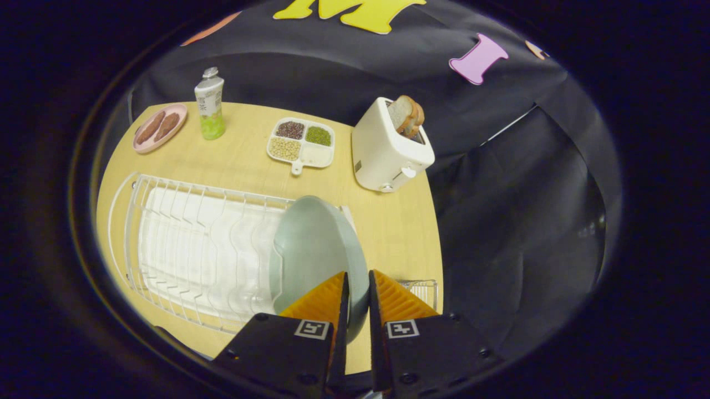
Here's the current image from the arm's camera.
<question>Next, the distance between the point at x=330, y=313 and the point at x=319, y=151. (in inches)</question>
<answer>17.0</answer>
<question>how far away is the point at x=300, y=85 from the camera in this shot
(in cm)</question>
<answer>42.6</answer>
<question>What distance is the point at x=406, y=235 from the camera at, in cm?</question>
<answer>45.8</answer>
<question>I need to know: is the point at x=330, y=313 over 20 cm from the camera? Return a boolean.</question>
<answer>False</answer>
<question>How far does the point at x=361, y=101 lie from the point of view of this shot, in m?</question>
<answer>0.520</answer>
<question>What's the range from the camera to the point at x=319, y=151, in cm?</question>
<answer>43.6</answer>
